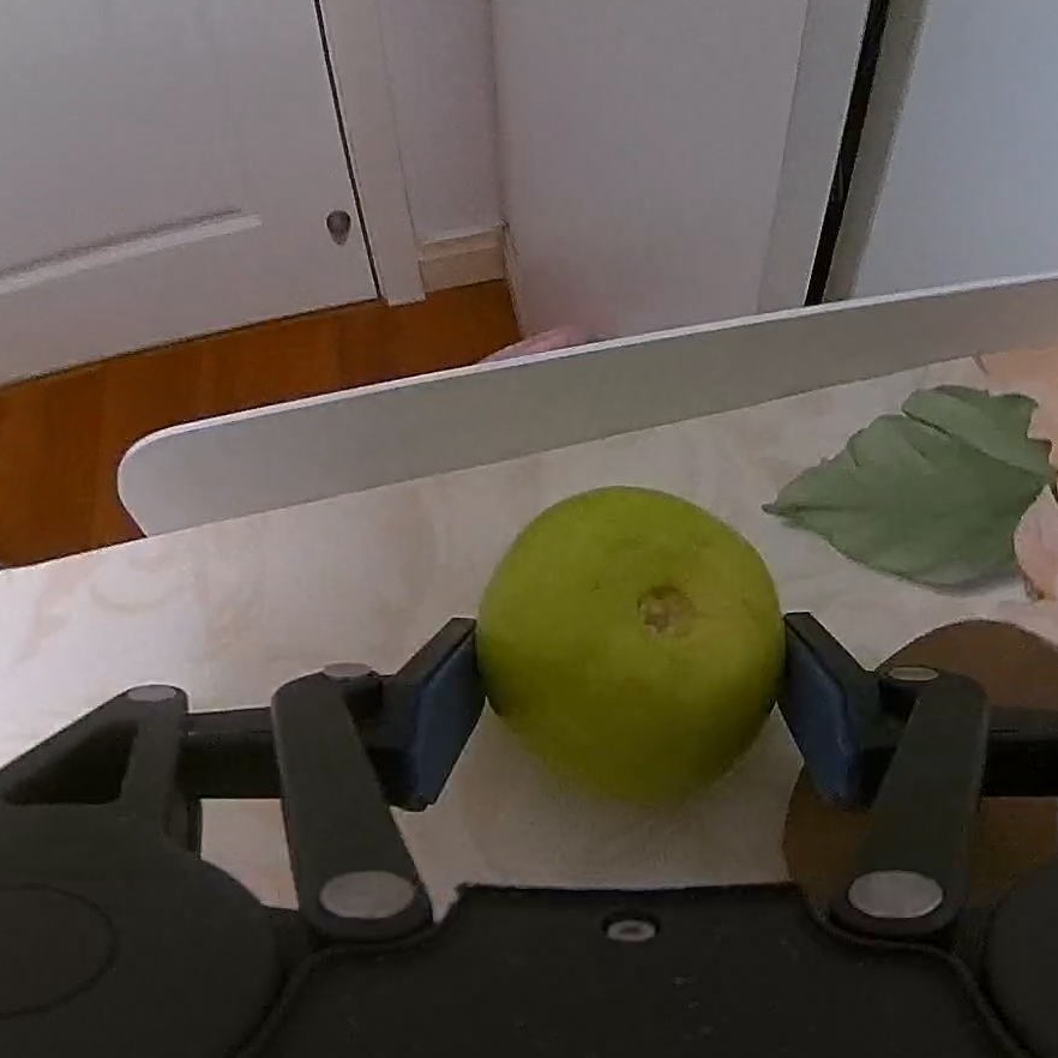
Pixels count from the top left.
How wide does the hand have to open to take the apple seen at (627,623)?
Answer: Just about 47 mm.
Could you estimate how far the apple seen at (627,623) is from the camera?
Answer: Roughly 125 mm from the viewpoint.
